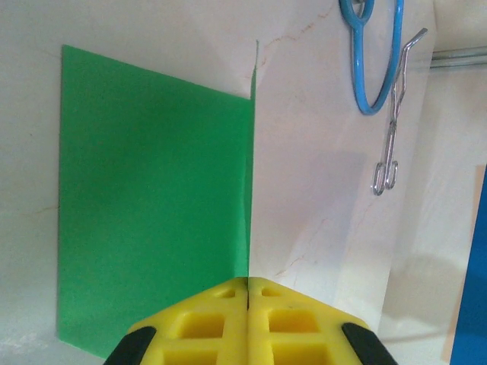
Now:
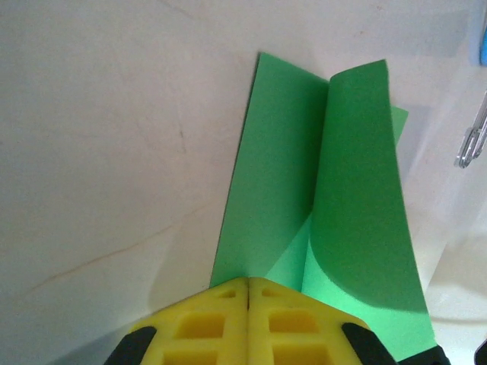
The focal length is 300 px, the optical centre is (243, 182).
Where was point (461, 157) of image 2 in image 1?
[373, 187]
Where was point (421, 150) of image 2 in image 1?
[321, 176]
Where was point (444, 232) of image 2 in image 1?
[381, 255]
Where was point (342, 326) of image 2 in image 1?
on the gripper
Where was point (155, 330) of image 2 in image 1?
on the gripper
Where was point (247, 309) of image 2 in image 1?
on the gripper
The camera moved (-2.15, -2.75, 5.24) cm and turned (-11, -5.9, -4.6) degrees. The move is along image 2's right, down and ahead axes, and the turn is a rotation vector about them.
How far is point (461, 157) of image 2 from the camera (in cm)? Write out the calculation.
In image 1: (373, 187)
Lens distortion: small
Corrected for the turn = (373, 187) rotated by (11, 5.9, 4.6) degrees = (415, 140)
Shift in x = 415 - 461 = -46 px
Pixels from centre = 415 - 243 = 172 px
Depth = (focal length * move right - pixels from centre * move ahead) / shift = (300 * (-2.15) - 172 * 5.24) / (-46) = (-645 - 901.28) / (-46) = -1546.28 / (-46) = 33.6 cm
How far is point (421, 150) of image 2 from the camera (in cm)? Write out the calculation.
In image 1: (321, 176)
Lens distortion: small
Corrected for the turn = (321, 176) rotated by (11, 5.9, 4.6) degrees = (360, 124)
Shift in x = 360 - 421 = -61 px
Pixels from centre = 360 - 243 = 117 px
Depth = (focal length * move right - pixels from centre * move ahead) / shift = (300 * (-2.15) - 117 * 5.24) / (-61) = (-645 - 613.08) / (-61) = -1258.08 / (-61) = 20.6 cm
